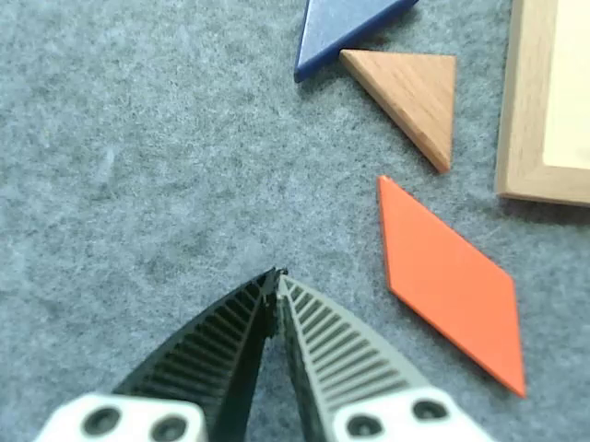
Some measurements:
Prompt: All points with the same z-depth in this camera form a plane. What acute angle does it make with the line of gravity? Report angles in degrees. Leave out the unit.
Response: 86

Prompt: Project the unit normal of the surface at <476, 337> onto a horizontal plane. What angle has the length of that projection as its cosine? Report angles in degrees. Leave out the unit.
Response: 89

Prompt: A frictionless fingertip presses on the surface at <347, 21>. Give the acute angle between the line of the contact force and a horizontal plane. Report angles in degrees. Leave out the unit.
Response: 87

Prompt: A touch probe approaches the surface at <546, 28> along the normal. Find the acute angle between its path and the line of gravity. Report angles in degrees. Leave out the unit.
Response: 5

